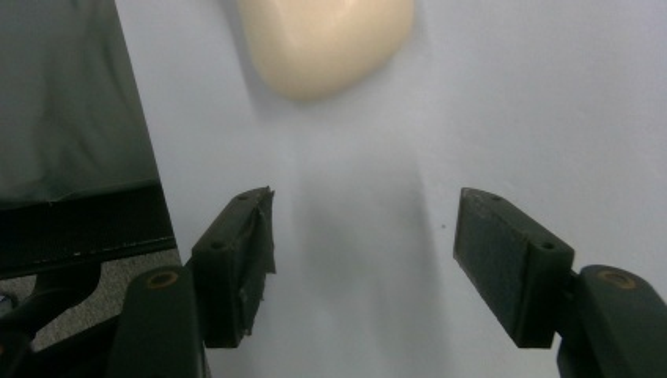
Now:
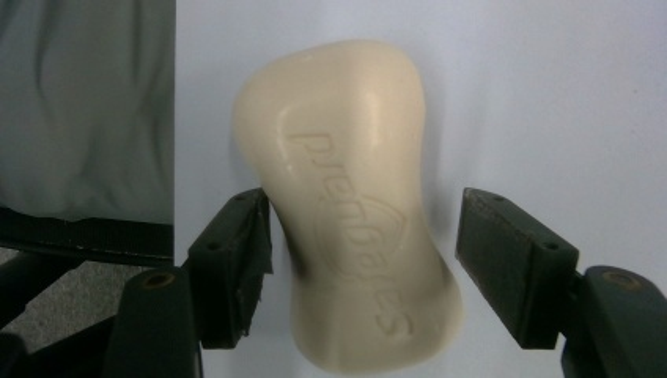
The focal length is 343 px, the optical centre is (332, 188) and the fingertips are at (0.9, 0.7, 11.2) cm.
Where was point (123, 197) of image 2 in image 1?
[97, 145]
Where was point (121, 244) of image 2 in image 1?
[117, 238]
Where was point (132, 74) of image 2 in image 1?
[74, 2]
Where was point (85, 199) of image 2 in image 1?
[60, 155]
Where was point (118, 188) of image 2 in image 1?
[88, 131]
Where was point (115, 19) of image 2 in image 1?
out of view
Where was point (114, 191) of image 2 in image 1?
[85, 137]
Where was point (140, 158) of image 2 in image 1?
[102, 90]
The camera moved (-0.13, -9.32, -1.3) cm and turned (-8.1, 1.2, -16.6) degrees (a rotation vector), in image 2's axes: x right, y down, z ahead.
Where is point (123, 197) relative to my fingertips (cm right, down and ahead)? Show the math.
Match in image 1: (97, 145)
Lens distortion: small
Without the rotation = (97, 145) rotated by (8.1, -1.2, 16.6) degrees = (107, 23)
Parallax in y = 23 - 197 = -174 px
Pixels from centre = 23 - 188 = -165 px
Depth = (focal length · move down - pixels from centre · move ahead) / parallax = (343 · (-9.32) - (-165) · (-1.3)) / (-174) = (-3196.76 - 214.5) / (-174) = -3411.26 / (-174) = 19.6 cm
Right of the camera ≈ -12.1 cm
Down from the camera ≈ 0.5 cm
Offset = (right, down, depth) - fingertips = (-12.1, 0.5, 19.6) - (0.9, 0.7, 11.2) = (-13.0, -0.2, 8.4) cm
Between the fingers? no
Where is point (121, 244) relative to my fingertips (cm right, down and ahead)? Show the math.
Match in image 1: (117, 238)
Lens distortion: small
Without the rotation = (117, 238) rotated by (8.1, -1.2, 16.6) degrees = (108, 125)
Parallax in y = 125 - 244 = -119 px
Pixels from centre = 125 - 188 = -63 px
Depth = (focal length · move down - pixels from centre · move ahead) / parallax = (343 · (-9.32) - (-63) · (-1.3)) / (-119) = (-3196.76 - 81.9) / (-119) = -3278.66 / (-119) = 27.6 cm
Right of the camera ≈ -17.1 cm
Down from the camera ≈ 4.6 cm
Offset = (right, down, depth) - fingertips = (-17.1, 4.6, 27.6) - (0.9, 0.7, 11.2) = (-18.0, 3.9, 16.4) cm
Between the fingers? no
